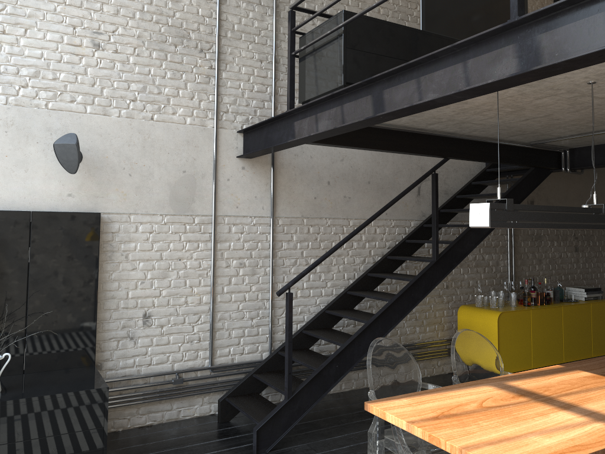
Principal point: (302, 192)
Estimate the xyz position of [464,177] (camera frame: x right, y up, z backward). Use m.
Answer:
(1.92, 0.18, -6.21)

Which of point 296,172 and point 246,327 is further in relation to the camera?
point 296,172

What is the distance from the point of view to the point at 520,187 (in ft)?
17.5

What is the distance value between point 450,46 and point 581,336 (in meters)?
5.02

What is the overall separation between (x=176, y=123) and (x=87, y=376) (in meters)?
2.12

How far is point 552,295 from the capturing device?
606 cm

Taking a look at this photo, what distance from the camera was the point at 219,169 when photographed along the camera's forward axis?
468 cm

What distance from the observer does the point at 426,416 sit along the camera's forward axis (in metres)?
2.47

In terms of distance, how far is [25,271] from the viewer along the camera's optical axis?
380cm

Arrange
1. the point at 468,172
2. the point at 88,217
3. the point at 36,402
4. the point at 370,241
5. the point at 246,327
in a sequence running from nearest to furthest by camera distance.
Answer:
the point at 36,402 → the point at 88,217 → the point at 246,327 → the point at 370,241 → the point at 468,172

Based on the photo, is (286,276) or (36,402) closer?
(36,402)

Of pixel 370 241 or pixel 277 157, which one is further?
pixel 370 241

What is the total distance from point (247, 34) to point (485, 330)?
388cm

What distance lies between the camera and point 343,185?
534cm

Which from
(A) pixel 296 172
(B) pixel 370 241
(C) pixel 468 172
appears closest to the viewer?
(A) pixel 296 172

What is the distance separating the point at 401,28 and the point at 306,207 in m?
2.02

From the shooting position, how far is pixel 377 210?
18.2 ft

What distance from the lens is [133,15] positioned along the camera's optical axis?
4.38 metres

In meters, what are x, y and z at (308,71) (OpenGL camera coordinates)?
(0.05, 0.90, -3.86)

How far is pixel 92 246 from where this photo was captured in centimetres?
403

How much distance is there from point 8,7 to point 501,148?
437 cm

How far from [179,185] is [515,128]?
2903 millimetres

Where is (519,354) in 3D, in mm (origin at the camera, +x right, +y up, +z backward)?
(2304, -1722, -5562)
